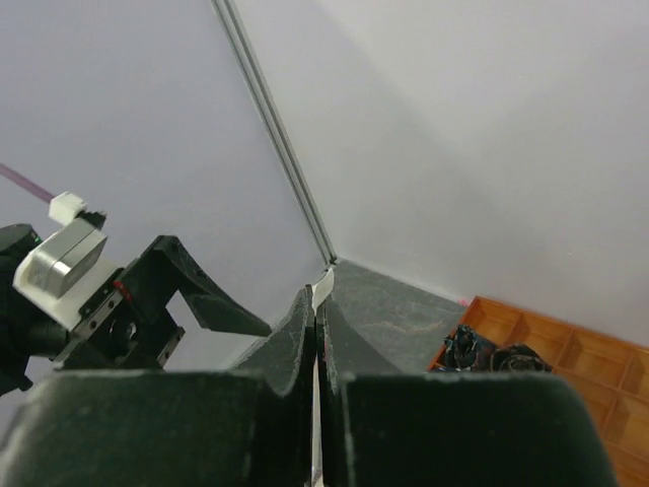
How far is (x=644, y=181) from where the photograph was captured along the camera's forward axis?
46.6 centimetres

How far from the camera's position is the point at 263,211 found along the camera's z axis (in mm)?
959

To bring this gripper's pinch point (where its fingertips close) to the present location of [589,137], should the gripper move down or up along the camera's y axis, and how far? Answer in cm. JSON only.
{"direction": "up", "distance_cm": 15.1}

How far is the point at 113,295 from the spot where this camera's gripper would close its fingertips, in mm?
215

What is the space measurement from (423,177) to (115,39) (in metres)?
0.582

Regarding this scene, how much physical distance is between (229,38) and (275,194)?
349 mm

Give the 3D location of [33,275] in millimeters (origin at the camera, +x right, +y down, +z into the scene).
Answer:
(-186, 20, 253)

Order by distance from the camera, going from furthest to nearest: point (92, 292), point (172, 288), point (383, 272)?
point (383, 272) → point (172, 288) → point (92, 292)

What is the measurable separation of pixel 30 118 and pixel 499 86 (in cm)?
70.2

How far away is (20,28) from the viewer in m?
0.587

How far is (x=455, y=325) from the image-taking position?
0.804 metres

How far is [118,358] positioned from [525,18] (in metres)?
0.542

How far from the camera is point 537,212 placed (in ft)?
1.942

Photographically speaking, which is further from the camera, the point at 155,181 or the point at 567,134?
the point at 155,181

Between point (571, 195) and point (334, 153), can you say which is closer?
point (571, 195)

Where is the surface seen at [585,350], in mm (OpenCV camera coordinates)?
(447, 180, 667)

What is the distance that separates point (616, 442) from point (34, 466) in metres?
0.731

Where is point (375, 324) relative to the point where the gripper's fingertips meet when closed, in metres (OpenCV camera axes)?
(0.119, 0.155, 0.726)

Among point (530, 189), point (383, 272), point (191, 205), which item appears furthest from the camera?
point (383, 272)

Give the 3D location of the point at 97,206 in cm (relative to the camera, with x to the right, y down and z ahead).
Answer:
(-40.9, -6.9, 71.6)

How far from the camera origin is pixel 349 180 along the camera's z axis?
86.9 centimetres

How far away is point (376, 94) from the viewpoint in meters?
0.669

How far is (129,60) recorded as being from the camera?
689 millimetres

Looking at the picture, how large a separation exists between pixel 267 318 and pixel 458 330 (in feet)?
1.682

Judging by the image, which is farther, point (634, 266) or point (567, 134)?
point (634, 266)

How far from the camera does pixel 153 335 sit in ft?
1.088

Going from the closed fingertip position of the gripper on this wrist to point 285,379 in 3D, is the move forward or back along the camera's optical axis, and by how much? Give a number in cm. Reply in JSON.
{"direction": "back", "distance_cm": 7.7}
